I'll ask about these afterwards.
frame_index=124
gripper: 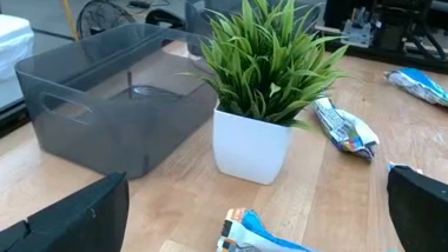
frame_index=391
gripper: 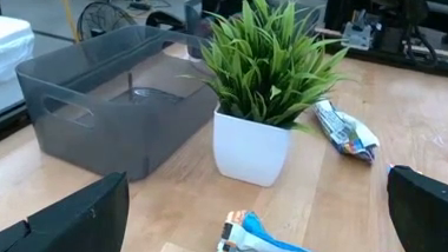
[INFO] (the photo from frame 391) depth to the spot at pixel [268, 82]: 12 inches
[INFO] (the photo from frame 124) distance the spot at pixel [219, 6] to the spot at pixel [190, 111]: 14 inches
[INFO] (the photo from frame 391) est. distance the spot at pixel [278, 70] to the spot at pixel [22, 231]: 9 inches
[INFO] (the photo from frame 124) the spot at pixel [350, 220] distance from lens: 12 inches
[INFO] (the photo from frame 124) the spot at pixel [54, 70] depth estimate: 14 inches
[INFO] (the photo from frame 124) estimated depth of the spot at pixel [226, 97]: 12 inches
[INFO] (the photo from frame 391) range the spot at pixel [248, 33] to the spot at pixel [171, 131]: 5 inches
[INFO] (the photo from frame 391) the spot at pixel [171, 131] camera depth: 14 inches
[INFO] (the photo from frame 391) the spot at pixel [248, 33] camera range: 12 inches
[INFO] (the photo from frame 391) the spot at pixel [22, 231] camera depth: 3 inches
